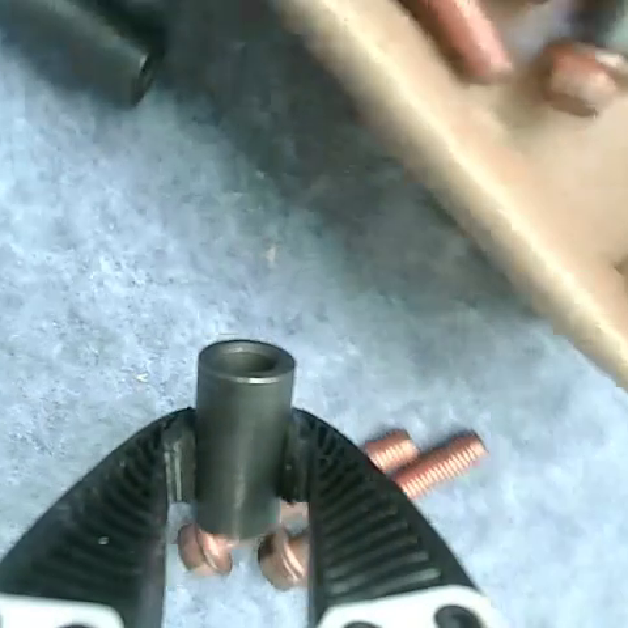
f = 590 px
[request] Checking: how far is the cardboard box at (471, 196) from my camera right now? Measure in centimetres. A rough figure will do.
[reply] 9 centimetres
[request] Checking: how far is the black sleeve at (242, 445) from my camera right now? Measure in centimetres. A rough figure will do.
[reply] 11 centimetres
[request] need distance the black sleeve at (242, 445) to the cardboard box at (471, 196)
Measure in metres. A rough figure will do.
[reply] 0.06 metres
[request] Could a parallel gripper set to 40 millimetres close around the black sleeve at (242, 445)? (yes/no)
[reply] yes
